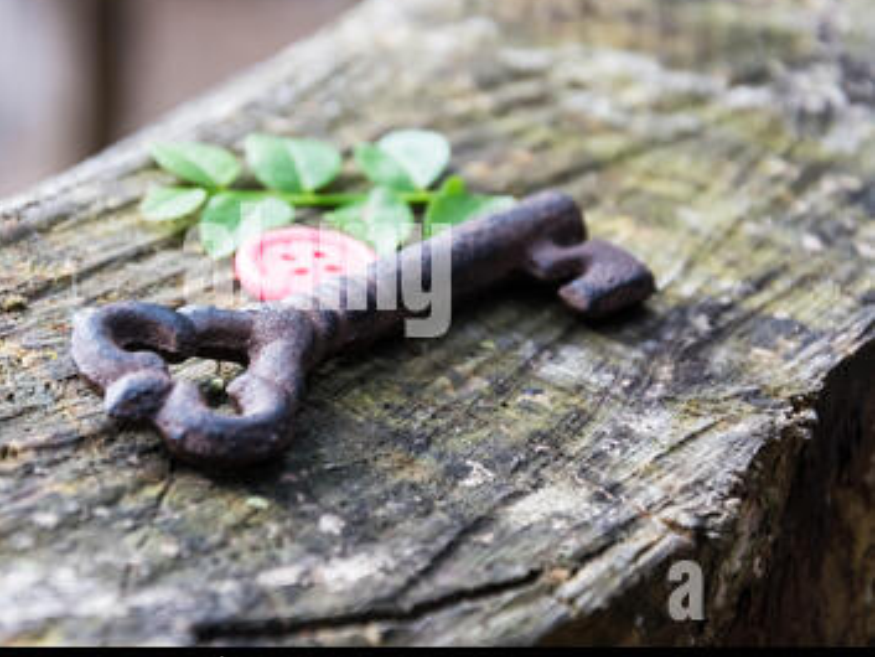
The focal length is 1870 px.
[request] Looking at this photo, would you say the key bit teeth is nearer to the camera than the spot at (x=705, y=147)?
1. No
2. Yes
[reply] 2
[request] Checking: how far is the rusty iron key from my camera right now?
1. 38 centimetres
2. 22 centimetres
[reply] 2
[request] The spot at (x=92, y=445) vs the spot at (x=791, y=211): is the first one farther from the camera?
1. No
2. Yes
[reply] 1
[request] What is the true 3D distance from the spot at (x=705, y=147) to the key bit teeth located at (x=606, y=281)?
1. 5 centimetres
2. 10 centimetres
[reply] 1
[request] At what distance from the camera does the spot at (x=92, y=559) appear?
1. 19 centimetres
2. 10 centimetres
[reply] 1
[request] How far apart are the spot at (x=791, y=211) and the rusty iron key located at (x=330, y=326) in real space, point to point?
1. 4 centimetres
2. 2 centimetres
3. 1 centimetre
4. 8 centimetres
[reply] 4
